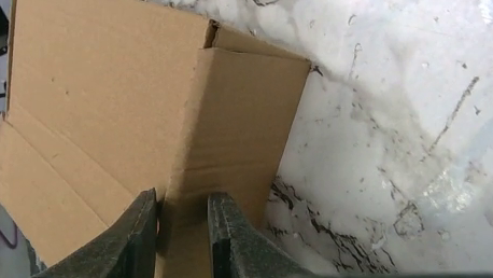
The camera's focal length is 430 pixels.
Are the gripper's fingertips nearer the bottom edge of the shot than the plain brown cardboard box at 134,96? yes
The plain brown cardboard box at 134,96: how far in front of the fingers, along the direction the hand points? 3.3 cm
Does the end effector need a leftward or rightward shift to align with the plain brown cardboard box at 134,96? left
